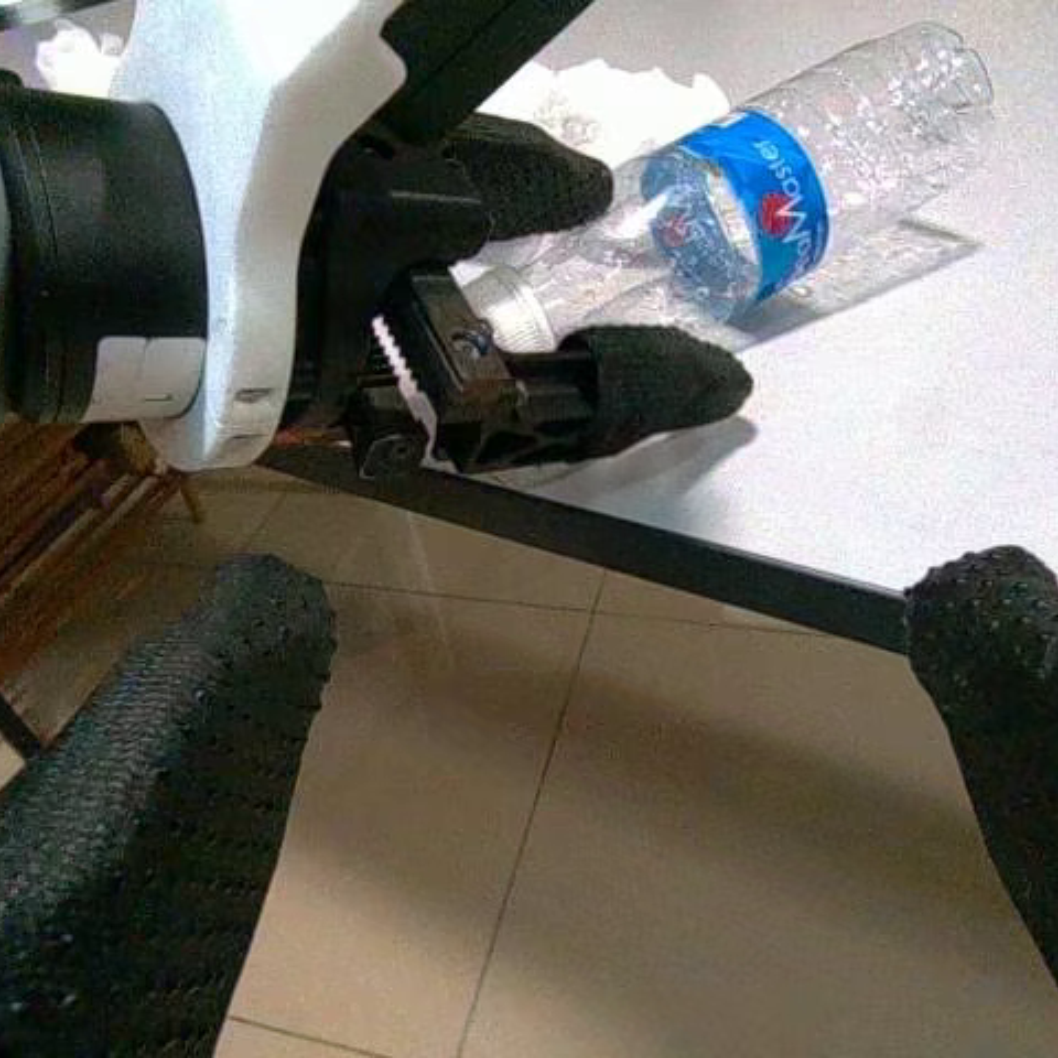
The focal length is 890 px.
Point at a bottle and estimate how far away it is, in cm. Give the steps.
Pixel: (728, 214)
Edge pixels: (700, 131), (782, 289)
Size in pixels = √((782 - 700)² + (289 - 131)²) = 178 px
Physical size ≈ 4.5 cm
Distance = focal length · physical size / size in pixels = 890 · 4.5 / 178 = 22.5 cm
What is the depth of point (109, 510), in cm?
111.9
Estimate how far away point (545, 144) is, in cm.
20.3
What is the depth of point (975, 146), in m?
0.25
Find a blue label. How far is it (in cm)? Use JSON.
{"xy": [772, 177], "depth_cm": 21.9}
